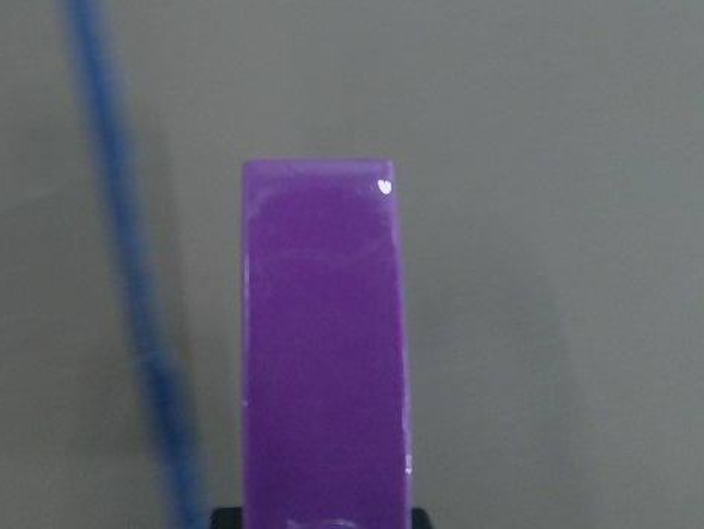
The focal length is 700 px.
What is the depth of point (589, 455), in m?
0.242
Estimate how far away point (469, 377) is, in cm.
23.4
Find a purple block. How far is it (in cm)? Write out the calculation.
Pixel: (325, 386)
Opposite edges: (245, 344), (404, 344)
Size in pixels = 404 - 245 = 159 px
Actual size ≈ 3.1 cm
Depth = focal length * actual size / size in pixels = 700 * 3.1 / 159 = 13.6 cm
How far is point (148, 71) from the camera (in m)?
0.220
